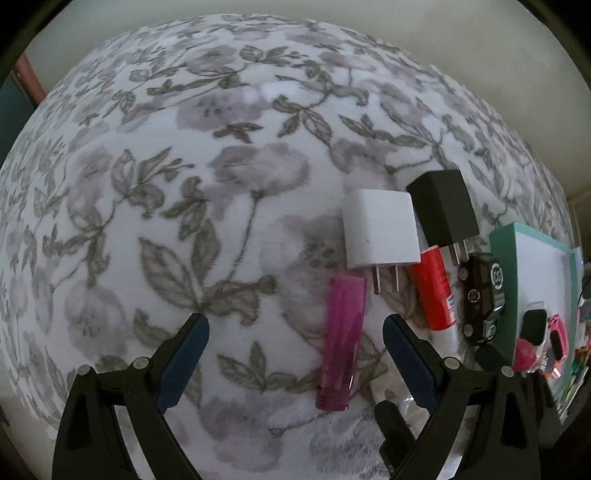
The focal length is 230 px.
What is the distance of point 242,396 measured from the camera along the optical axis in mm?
109

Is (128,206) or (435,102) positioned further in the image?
(435,102)

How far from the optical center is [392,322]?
9.8 cm

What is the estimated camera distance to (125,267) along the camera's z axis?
117 mm

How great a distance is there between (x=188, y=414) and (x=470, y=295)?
205mm

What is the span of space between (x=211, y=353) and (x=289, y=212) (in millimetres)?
94

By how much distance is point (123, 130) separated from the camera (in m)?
0.136

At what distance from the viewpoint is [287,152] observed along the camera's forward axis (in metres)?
0.145

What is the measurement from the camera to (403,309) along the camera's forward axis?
5.09 inches

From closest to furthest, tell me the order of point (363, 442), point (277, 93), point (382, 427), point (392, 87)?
point (382, 427) → point (363, 442) → point (277, 93) → point (392, 87)

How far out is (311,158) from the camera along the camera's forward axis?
0.479 feet

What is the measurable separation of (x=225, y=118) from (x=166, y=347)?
160mm

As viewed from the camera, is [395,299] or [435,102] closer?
[395,299]

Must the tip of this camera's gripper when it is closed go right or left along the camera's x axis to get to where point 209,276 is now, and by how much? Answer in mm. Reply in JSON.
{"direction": "left", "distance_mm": 48}

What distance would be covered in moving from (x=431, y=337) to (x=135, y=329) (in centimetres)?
19.2

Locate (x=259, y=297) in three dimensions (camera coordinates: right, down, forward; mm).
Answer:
(-20, 24, 123)

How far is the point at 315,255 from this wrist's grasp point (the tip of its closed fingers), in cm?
3.6

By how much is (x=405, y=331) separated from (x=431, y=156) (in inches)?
6.12

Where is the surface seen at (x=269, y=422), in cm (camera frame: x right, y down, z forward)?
(-1.5, 10.0, 10.7)

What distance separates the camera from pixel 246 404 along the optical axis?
0.355 ft

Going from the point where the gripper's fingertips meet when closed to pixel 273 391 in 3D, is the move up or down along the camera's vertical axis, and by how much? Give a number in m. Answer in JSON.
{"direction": "down", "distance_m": 0.043}

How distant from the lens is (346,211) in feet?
0.408

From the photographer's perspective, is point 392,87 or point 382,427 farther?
point 392,87

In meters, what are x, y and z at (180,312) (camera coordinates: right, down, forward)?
(-0.066, 0.034, 0.116)

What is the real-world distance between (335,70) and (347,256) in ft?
0.649

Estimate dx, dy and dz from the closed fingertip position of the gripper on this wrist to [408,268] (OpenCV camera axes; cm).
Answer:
(7.5, -2.5, 0.5)

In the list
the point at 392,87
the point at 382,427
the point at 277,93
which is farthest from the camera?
the point at 392,87
